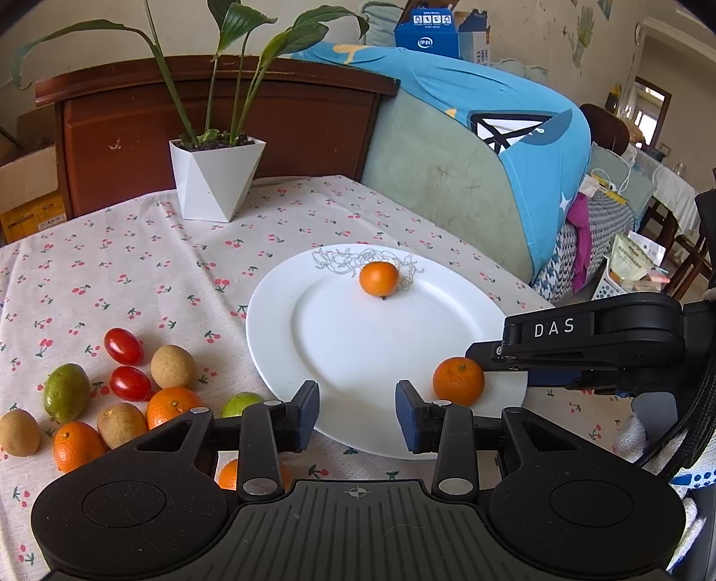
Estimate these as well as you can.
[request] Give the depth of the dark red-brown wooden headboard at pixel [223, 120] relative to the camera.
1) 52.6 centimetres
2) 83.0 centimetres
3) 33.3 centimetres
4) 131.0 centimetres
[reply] 3
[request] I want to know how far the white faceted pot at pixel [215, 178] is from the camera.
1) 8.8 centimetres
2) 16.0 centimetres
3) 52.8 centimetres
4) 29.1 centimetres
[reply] 4
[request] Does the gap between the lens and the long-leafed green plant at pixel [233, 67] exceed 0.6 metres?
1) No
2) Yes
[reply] 1
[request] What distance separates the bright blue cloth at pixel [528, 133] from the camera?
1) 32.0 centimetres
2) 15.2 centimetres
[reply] 1
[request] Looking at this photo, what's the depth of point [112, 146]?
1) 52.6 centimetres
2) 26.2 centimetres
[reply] 2
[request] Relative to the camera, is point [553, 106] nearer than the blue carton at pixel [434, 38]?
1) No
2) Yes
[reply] 2
